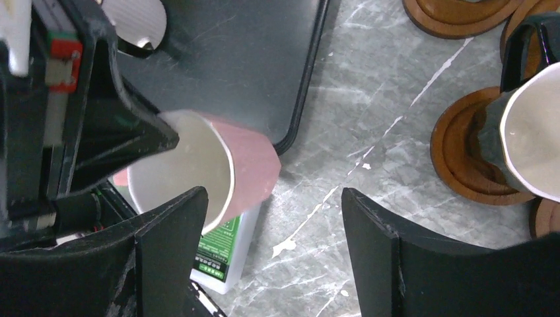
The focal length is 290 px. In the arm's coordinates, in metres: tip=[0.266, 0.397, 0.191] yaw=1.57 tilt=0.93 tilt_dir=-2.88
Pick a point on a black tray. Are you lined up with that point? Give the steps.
Black tray: pixel (228, 69)
Going straight down, the gripper lands at: (331, 176)
Offset right in the image ≈ -0.125 m
Offset up in the image ≈ 0.129 m
Image right, in the arm's axes = (cos(yaw), sin(yaw)) = (cos(1.57), sin(1.57)) = (0.001, 1.000)
Image up, in the arm's axes = (-sin(yaw), cos(yaw)) = (-1.000, 0.001)
Move = offset right × image right + offset up × image up = -0.125 × (0.001, 1.000) + 0.129 × (-1.000, 0.001) = (-0.129, -0.125) m
Goal = tip + move = (0.266, 0.397) + (-0.129, -0.125) = (0.137, 0.272) m
Distance to move = √((-0.129)² + (-0.125)²) = 0.180 m
Lined up (within 0.02 m)? 0.180 ≥ 0.02, so no
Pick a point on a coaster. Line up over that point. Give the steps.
Coaster: pixel (471, 176)
Going straight down, the gripper lands at: (331, 176)
Offset right in the image ≈ 0.134 m
Offset up in the image ≈ 0.003 m
Image right, in the arm's axes = (cos(yaw), sin(yaw)) = (cos(1.57), sin(1.57)) = (0.001, 1.000)
Image up, in the arm's axes = (-sin(yaw), cos(yaw)) = (-1.000, 0.001)
Move = offset right × image right + offset up × image up = 0.134 × (0.001, 1.000) + 0.003 × (-1.000, 0.001) = (-0.003, 0.134) m
Goal = tip + move = (0.266, 0.397) + (-0.003, 0.134) = (0.263, 0.531) m
Distance to move = √((-0.003)² + 0.134²) = 0.134 m
Lined up already (within 0.02 m)? 0.134 ≥ 0.02, so no
